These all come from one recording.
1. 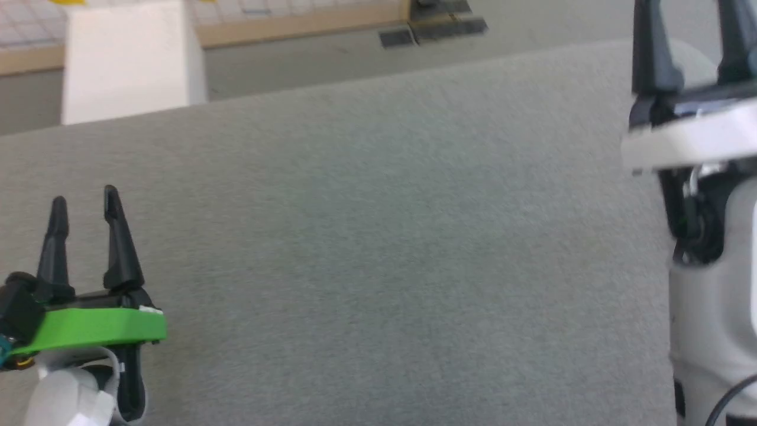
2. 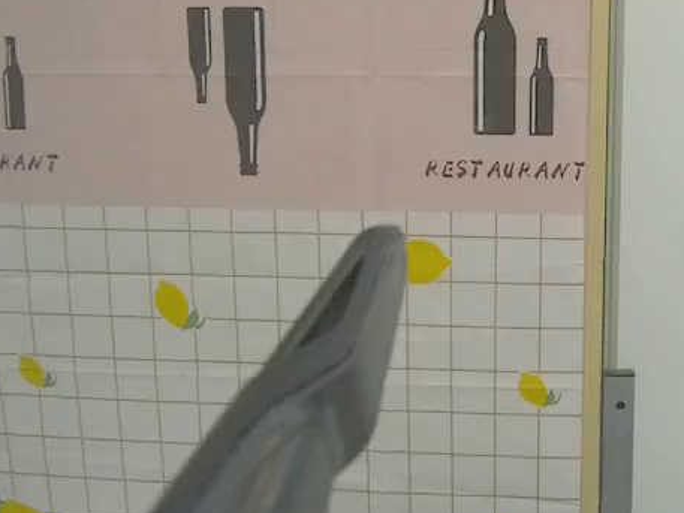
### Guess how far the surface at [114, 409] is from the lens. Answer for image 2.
Approx. 97.5cm

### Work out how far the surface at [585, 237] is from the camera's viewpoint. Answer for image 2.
Approx. 75.8cm

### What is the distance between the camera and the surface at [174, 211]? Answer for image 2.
Approx. 90.0cm

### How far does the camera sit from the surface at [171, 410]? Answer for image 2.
Approx. 95.4cm

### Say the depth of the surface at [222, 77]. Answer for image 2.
Approx. 85.1cm

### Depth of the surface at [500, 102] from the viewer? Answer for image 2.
Approx. 76.5cm

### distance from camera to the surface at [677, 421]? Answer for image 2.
Approx. 94.2cm

